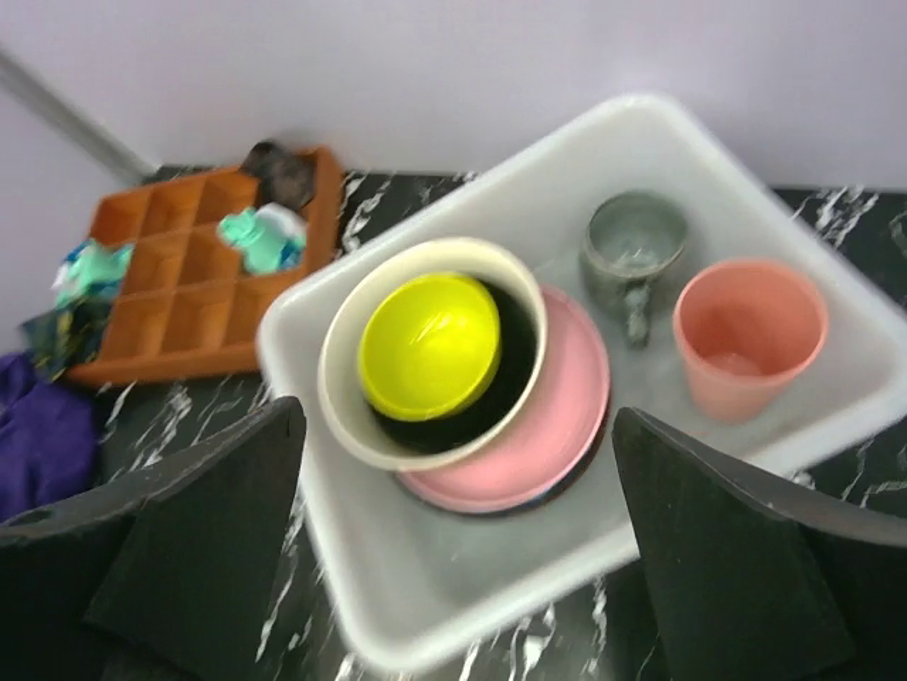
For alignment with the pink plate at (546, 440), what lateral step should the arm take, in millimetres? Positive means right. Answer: +69
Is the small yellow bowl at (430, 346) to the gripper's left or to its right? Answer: left
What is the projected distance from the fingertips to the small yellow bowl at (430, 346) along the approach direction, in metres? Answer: 0.208
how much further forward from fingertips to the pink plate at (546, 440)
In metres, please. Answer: 0.138
